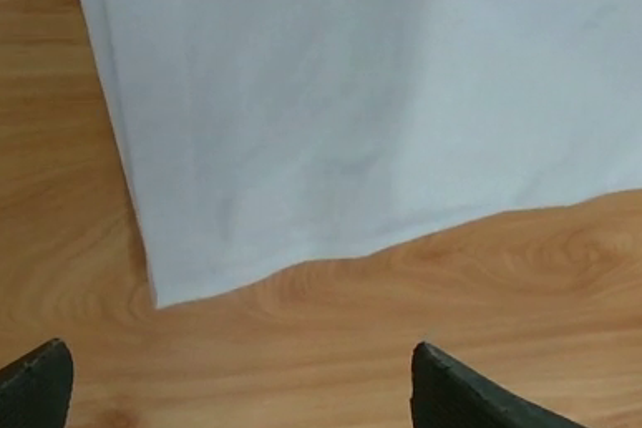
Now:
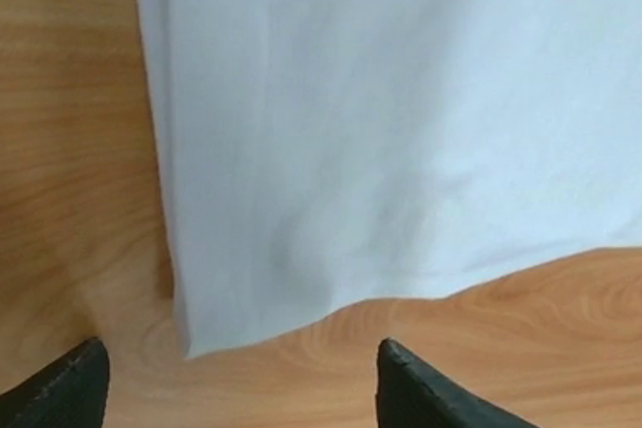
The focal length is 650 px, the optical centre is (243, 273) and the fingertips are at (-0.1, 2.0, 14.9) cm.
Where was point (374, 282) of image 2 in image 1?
[305, 247]
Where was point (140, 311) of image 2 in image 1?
[123, 276]
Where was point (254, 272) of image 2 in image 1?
[205, 243]
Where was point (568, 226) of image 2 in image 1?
[470, 194]
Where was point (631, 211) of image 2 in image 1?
[526, 179]
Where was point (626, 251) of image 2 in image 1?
[531, 212]
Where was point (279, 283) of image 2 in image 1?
[225, 252]
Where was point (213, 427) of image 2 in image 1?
[195, 370]
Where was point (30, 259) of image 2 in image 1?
[40, 240]
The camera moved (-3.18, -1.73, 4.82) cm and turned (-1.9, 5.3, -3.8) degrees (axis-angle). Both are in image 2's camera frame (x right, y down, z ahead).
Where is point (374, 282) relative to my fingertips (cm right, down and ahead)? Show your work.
Match in image 1: (305, 247)
Lens distortion: small
Without the rotation = (305, 247) rotated by (1.9, -5.3, 3.8) degrees = (247, 228)
Disparity in x = 247 - 374 = -127 px
Pixels from centre = 247 - 243 = 4 px
Depth = (focal length * move right - pixels from centre * move ahead) / disparity = (650 * (-3.18) - 4 * 4.82) / (-127) = (-2067 - 19.28) / (-127) = -2086.28 / (-127) = 16.4 cm
Right of the camera = (x - centre x) * depth / focal length = (374 - 243) * 16.4 / 650 = 3.3 cm
Down from the camera = (y - centre y) * depth / focal length = (282 - 273) * 16.4 / 650 = 0.2 cm
From the fingertips = (right, down, depth) - fingertips = (3.3, 0.2, 16.4) - (-0.1, 2.0, 14.9) = (3.4, -1.8, 1.5) cm
If I closed now, would that point be between the fingertips? no
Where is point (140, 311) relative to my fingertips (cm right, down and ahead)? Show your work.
Match in image 1: (123, 276)
Lens distortion: small
Without the rotation = (123, 276) rotated by (1.9, -5.3, 3.8) degrees = (60, 244)
Disparity in x = 60 - 140 = -80 px
Pixels from centre = 60 - 243 = -183 px
Depth = (focal length * move right - pixels from centre * move ahead) / disparity = (650 * (-3.18) - (-183) * 4.82) / (-80) = (-2067 - (-882.06)) / (-80) = -1184.94 / (-80) = 14.8 cm
Right of the camera = (x - centre x) * depth / focal length = (140 - 243) * 14.8 / 650 = -2.3 cm
Down from the camera = (y - centre y) * depth / focal length = (311 - 273) * 14.8 / 650 = 0.9 cm
From the fingertips = (right, down, depth) - fingertips = (-2.3, 0.9, 14.8) - (-0.1, 2.0, 14.9) = (-2.2, -1.1, -0.1) cm
If I closed now, would that point be between the fingertips? maybe
